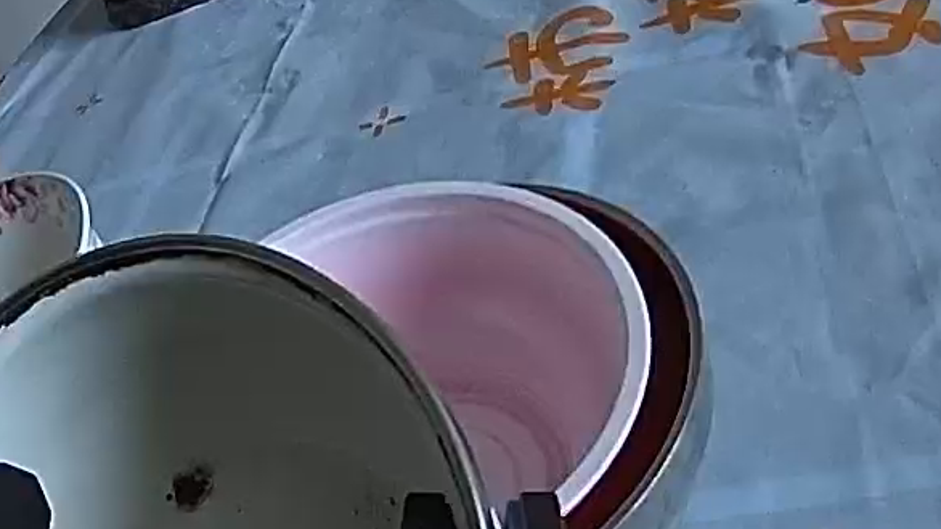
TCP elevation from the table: 9.8 centimetres.
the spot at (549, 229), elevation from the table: 6.1 centimetres.
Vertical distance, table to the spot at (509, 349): 3.1 centimetres.
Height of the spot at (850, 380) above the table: 0.0 centimetres.
